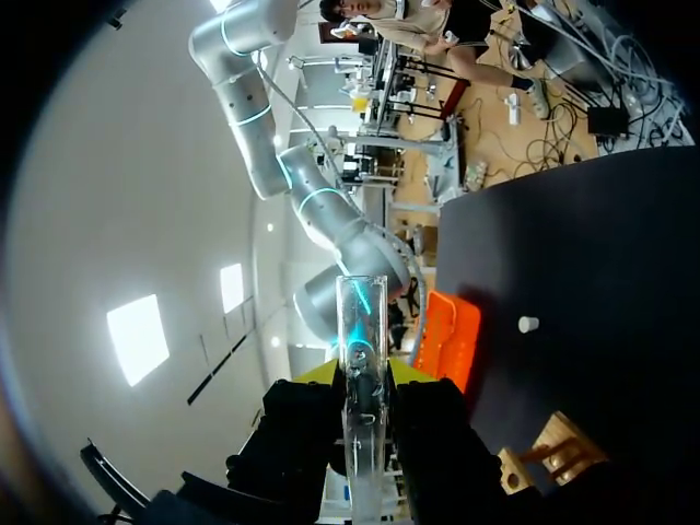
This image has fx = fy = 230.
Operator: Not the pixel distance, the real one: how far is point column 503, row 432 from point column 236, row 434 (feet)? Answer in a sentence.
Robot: Between point column 503, row 432 and point column 236, row 434, the distance is 11.9ft.
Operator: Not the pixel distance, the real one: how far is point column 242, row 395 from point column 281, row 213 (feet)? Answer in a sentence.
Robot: Between point column 242, row 395 and point column 281, row 213, the distance is 12.4ft.
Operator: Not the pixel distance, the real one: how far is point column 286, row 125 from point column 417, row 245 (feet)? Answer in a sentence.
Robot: Between point column 286, row 125 and point column 417, row 245, the distance is 14.4ft.
